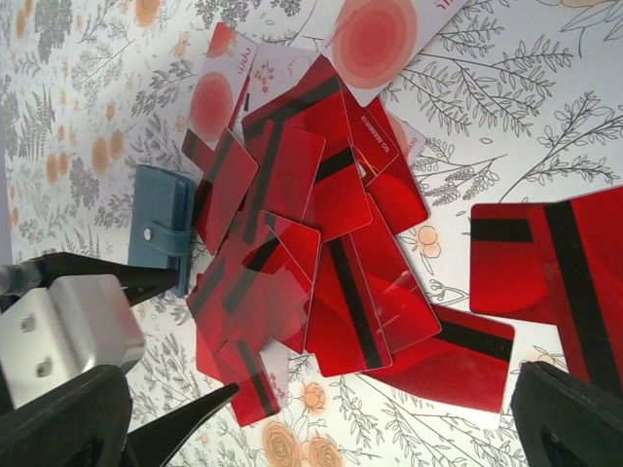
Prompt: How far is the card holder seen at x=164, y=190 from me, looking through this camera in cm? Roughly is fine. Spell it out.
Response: Thirty-four centimetres.

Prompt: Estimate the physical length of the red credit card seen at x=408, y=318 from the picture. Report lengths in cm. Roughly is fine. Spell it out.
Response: Seven centimetres.

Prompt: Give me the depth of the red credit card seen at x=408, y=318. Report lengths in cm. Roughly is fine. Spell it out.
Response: Twenty-three centimetres.

